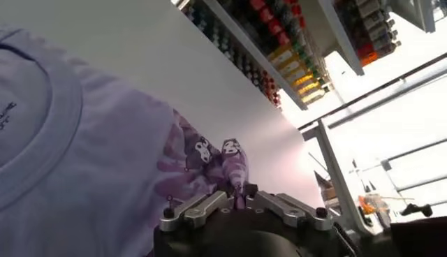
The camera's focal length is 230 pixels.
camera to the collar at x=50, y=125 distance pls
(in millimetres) Around 183 mm.
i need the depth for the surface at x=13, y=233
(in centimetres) It's 14.3 cm away.
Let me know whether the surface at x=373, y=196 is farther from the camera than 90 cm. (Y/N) Y
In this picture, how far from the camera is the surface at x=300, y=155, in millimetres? 686 mm or so.
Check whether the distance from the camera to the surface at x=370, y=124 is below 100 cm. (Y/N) N
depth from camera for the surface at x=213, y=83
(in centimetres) Depth: 44.3 cm.
